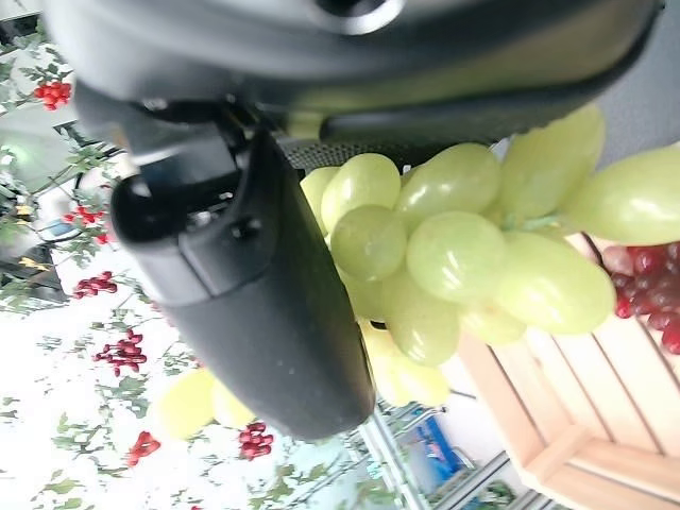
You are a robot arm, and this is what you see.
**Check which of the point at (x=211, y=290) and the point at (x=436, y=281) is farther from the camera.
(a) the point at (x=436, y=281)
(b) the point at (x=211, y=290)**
(a)

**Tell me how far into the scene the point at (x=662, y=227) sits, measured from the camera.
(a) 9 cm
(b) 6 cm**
(a)

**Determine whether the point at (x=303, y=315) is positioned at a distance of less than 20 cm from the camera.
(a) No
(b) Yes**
(b)

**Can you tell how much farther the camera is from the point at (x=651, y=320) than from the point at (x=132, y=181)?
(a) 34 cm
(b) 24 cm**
(b)

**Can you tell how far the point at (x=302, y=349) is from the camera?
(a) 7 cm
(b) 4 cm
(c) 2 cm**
(a)

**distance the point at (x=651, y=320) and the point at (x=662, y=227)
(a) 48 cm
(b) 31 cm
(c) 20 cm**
(b)

